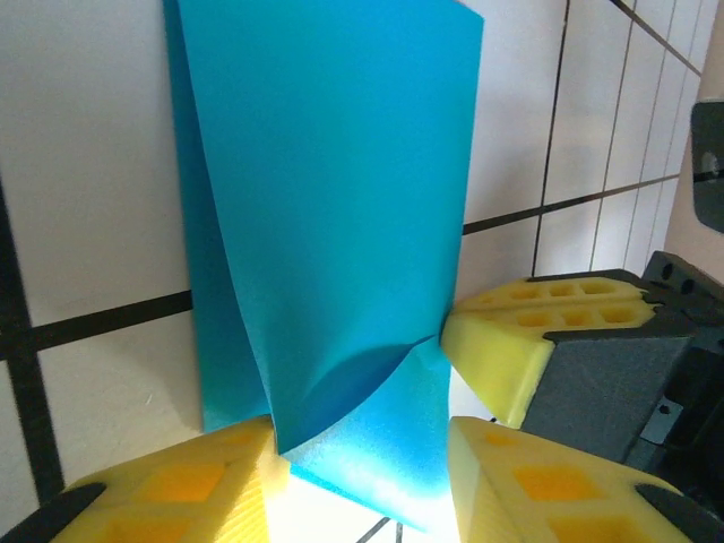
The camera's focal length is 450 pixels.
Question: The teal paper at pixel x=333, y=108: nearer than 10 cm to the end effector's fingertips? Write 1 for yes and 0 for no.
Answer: 1

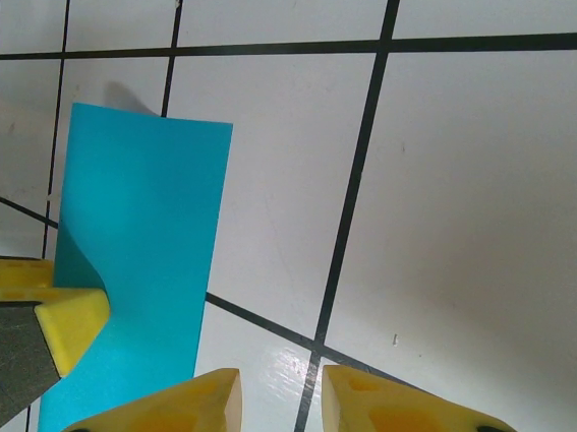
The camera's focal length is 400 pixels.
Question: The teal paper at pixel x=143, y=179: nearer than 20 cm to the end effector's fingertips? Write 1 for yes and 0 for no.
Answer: 1

